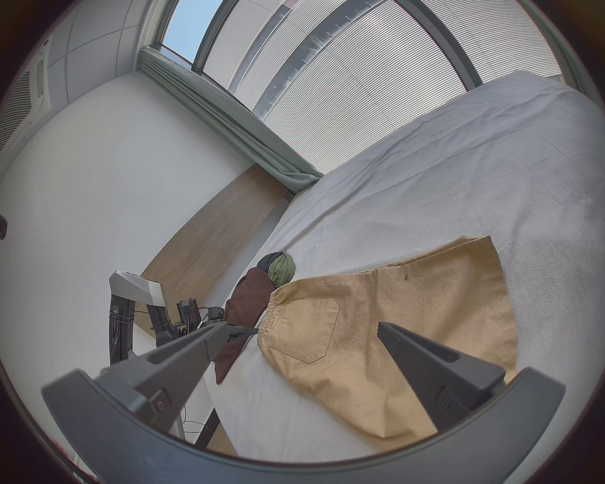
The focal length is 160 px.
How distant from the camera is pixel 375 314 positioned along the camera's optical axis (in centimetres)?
22.1

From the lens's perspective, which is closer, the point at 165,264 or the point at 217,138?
the point at 165,264

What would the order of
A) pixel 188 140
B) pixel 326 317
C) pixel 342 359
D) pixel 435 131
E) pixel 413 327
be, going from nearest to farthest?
pixel 413 327, pixel 342 359, pixel 326 317, pixel 435 131, pixel 188 140

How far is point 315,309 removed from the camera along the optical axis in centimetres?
30.7

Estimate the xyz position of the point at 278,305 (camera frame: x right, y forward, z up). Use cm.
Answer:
(-5.9, 39.5, -15.8)

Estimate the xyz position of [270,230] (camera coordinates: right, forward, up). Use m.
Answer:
(-0.245, 1.261, 0.092)

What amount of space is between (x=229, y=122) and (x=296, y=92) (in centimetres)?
57.9

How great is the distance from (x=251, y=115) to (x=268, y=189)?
2.020 ft

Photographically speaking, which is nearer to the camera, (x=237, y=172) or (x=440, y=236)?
(x=440, y=236)

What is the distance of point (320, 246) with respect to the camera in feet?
1.700

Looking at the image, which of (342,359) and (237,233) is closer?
(342,359)

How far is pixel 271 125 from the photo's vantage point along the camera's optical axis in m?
1.125

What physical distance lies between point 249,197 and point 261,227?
0.261 meters

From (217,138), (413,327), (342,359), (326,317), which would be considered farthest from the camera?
(217,138)

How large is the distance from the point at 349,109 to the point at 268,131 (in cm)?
61.6

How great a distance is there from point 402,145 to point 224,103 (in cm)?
131.5

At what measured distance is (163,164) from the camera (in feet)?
2.956

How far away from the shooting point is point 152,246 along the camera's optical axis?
29.89 inches

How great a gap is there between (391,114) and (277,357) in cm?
133.6

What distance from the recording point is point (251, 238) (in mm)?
1151

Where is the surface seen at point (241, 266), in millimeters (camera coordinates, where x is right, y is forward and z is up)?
(-404, 1052, -159)

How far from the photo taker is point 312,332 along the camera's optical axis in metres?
0.265

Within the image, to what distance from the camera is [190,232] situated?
2.981ft
